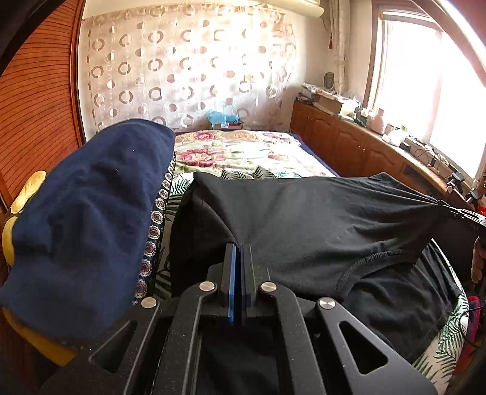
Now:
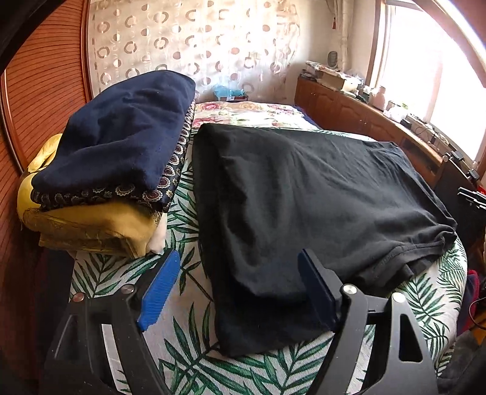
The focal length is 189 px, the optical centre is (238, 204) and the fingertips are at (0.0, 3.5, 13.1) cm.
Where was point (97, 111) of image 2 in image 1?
[40, 214]
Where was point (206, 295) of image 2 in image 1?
out of view
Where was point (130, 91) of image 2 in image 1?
[87, 165]
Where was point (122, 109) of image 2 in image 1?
[73, 208]
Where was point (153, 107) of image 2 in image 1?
[111, 197]
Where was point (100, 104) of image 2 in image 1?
[46, 200]
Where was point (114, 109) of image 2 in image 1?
[63, 205]
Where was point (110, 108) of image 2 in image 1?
[57, 204]
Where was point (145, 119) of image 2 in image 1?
[98, 229]
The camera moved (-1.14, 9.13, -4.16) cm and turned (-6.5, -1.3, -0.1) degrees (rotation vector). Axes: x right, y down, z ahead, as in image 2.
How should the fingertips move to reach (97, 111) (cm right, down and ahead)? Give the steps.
Match in image 1: (40, 214)
Lens distortion: too large to triangulate
Depth ≈ 14.2 cm
Right of the camera ≈ -15.2 cm
Down from the camera ≈ -10.1 cm
Offset = (right, down, depth) - fingertips = (-15.2, -10.1, 14.2) - (0.0, 3.5, 13.1) = (-15.2, -13.6, 1.1) cm
Is that point where the fingertips would close? no
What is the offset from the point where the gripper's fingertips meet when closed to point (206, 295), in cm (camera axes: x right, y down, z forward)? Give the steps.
Match in image 1: out of view, so can't triangulate
Depth ≈ 13.6 cm
Right of the camera ≈ -2.5 cm
Down from the camera ≈ 7.2 cm
Offset = (right, down, depth) - fingertips = (-2.5, 7.2, 13.6) - (0.0, 3.5, 13.1) = (-2.5, 3.7, 0.5) cm
Is that point where the fingertips would close? no
